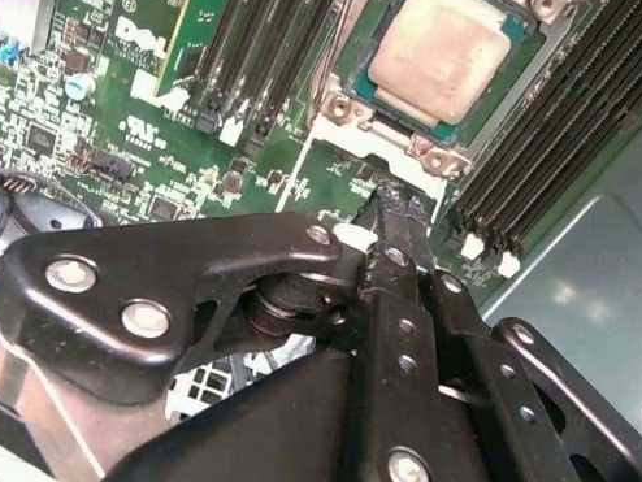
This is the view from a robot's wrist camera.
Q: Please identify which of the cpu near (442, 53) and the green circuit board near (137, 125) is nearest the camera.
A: The cpu.
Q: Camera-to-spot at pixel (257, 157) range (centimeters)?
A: 22.9 centimeters.
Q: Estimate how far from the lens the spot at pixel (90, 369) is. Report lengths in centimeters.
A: 6.6 centimeters.
